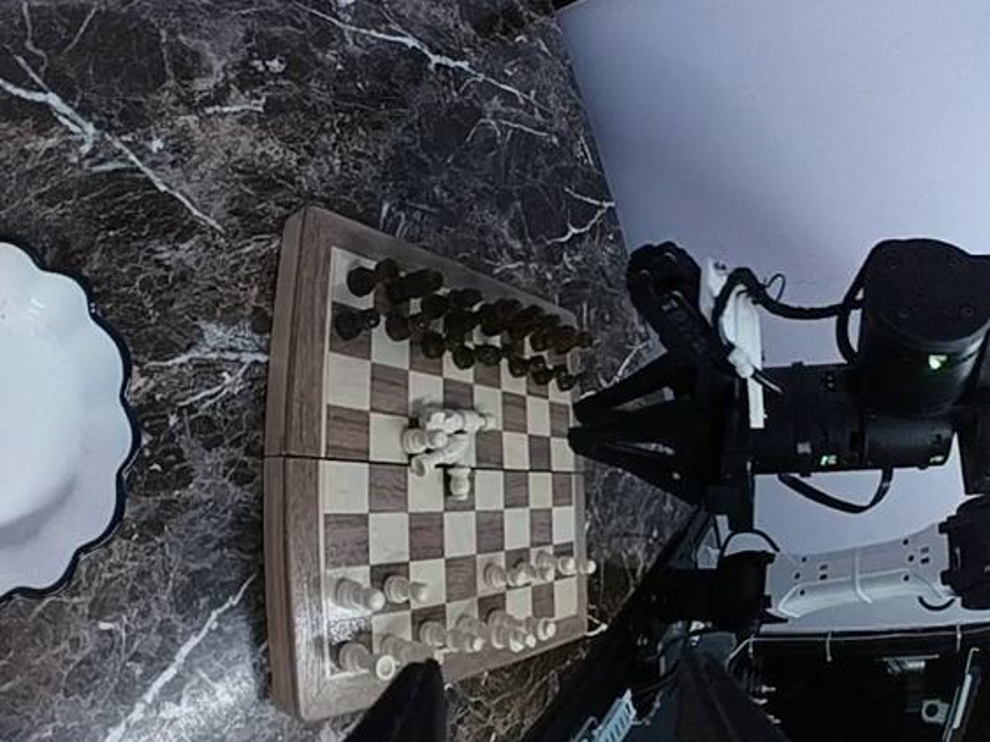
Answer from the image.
### Forward gap along the tool axis between gripper tips and the white scalloped bowl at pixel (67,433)?
about 110 millimetres

### Quick one: fingertip distance to the light chessboard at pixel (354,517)?
about 249 millimetres

### Give me the side offset to the white scalloped bowl, measured from the fingertips.
left: 211 millimetres

